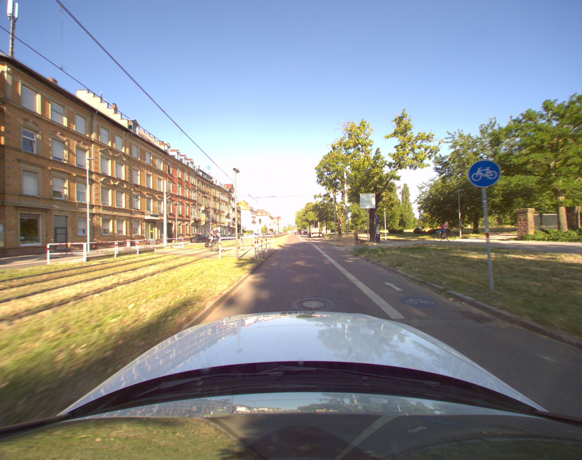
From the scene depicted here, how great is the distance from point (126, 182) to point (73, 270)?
26.1 m

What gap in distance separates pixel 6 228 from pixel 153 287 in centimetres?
2320

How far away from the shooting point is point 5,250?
17.4 meters

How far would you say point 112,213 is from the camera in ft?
89.7

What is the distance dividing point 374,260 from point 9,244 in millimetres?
27836

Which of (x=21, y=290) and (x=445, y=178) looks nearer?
(x=21, y=290)

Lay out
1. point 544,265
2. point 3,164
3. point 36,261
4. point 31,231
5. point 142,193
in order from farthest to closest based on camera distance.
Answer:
point 142,193 > point 31,231 > point 3,164 > point 36,261 > point 544,265

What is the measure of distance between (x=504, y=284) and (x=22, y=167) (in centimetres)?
3191

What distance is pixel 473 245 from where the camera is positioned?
13.2 meters

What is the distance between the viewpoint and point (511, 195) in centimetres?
2026

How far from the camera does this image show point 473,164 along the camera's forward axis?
4.86 m

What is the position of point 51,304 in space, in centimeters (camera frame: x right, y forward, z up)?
(-495, 442, -151)

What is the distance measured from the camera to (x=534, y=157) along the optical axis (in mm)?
13028

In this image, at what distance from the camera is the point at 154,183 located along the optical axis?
118ft

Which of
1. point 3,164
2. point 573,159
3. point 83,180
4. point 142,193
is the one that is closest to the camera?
point 573,159

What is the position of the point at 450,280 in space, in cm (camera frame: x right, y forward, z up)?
(417, 586, -137)

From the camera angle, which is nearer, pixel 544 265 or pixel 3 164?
pixel 544 265

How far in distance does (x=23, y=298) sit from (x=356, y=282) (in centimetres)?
811

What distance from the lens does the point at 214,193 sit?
203 feet

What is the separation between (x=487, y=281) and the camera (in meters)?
5.56

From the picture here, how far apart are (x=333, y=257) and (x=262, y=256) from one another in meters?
4.12

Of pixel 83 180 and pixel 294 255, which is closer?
pixel 294 255

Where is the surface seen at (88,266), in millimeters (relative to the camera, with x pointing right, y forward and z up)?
(-9859, 10410, -1787)
